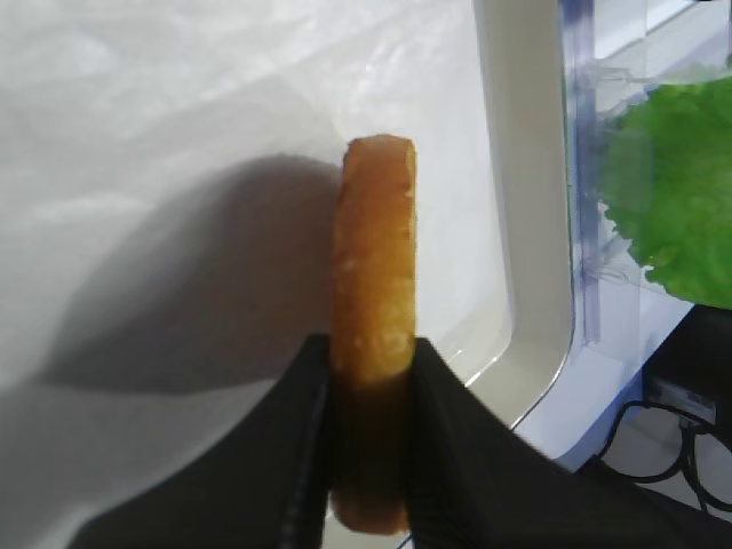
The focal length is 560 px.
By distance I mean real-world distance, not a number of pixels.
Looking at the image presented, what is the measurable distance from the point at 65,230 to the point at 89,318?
2.3 centimetres

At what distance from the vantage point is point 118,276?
0.138m

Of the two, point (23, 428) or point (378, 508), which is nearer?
point (378, 508)

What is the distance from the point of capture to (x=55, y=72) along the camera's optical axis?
0.118 metres

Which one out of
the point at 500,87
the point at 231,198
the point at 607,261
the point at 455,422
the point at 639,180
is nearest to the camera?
the point at 455,422

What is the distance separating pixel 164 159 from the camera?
0.137m

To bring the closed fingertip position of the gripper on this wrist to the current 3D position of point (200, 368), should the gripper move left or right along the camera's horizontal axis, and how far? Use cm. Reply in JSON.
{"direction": "left", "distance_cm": 4.9}

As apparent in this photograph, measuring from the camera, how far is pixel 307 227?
0.560ft

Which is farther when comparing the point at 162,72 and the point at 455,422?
the point at 162,72

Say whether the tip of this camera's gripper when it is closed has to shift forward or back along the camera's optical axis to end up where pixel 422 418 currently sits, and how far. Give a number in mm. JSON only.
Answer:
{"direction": "back", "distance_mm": 32}

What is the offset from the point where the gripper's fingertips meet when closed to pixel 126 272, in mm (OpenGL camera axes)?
(-60, 22, -18)

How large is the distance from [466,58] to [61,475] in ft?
0.570

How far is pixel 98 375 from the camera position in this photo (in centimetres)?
14.2

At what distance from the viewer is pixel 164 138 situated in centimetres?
13.6

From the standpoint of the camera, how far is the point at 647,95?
0.249 m

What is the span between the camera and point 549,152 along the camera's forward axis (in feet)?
0.695

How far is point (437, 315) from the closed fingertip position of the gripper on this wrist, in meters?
0.109

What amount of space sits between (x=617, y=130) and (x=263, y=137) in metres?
0.175

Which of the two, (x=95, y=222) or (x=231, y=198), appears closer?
(x=95, y=222)

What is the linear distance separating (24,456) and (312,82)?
0.120 m

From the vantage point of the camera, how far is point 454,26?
0.186 m

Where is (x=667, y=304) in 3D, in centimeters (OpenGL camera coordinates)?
(21.4, -4.0, -40.3)

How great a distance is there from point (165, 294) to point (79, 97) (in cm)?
5.2

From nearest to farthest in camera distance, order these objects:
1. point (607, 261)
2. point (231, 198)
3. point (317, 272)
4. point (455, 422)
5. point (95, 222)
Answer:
point (455, 422), point (95, 222), point (231, 198), point (317, 272), point (607, 261)

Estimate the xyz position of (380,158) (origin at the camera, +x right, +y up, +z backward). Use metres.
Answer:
(0.003, 0.018, -0.114)

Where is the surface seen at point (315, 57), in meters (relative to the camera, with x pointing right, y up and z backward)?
(-0.014, 0.053, -0.156)
